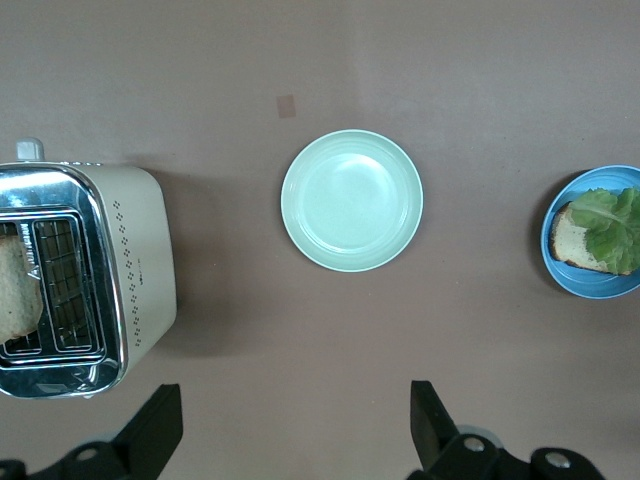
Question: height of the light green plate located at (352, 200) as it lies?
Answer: About 1.8 cm.

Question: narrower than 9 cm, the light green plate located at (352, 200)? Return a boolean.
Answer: False

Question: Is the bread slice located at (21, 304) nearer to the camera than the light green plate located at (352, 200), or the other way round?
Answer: The bread slice.

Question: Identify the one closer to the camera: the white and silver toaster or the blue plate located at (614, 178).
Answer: The white and silver toaster.

